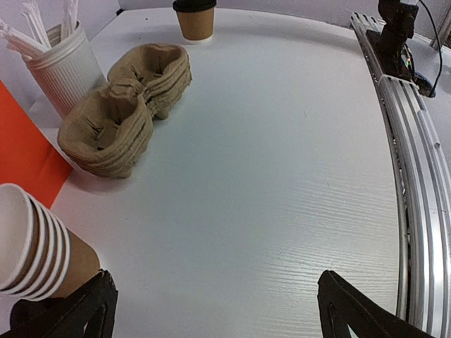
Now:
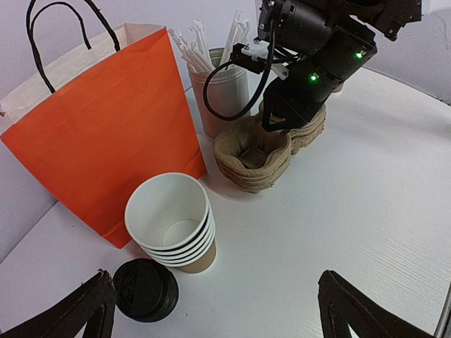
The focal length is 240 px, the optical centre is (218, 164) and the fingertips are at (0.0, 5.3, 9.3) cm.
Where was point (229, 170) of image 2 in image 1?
[78, 160]
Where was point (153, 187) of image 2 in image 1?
out of view
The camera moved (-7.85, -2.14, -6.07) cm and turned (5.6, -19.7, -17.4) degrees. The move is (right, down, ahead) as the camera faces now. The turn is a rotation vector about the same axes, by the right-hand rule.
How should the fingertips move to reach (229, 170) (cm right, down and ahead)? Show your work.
Match in image 1: (78, 160)
Lens distortion: too large to triangulate
Depth ≈ 33.6 cm
Right of the camera = (x − centre x) × depth / focal length = (229 − 218) × 33.6 / 240 = 1.5 cm
Down from the camera = (y − centre y) × depth / focal length = (170 − 164) × 33.6 / 240 = 0.8 cm
From the fingertips = (right, down, depth) − fingertips = (1.5, 0.8, 33.6) − (0.0, 5.3, 9.3) = (1.5, -4.5, 24.3) cm
Between the fingers? no
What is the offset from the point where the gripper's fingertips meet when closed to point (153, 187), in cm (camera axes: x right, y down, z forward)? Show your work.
Match in image 1: out of view, so can't triangulate
Depth ≈ 26.3 cm
Right of the camera ≈ -7.4 cm
Down from the camera ≈ 2.6 cm
From the fingertips = (right, down, depth) − fingertips = (-7.4, 2.6, 26.3) − (0.0, 5.3, 9.3) = (-7.4, -2.7, 17.0) cm
Between the fingers? no
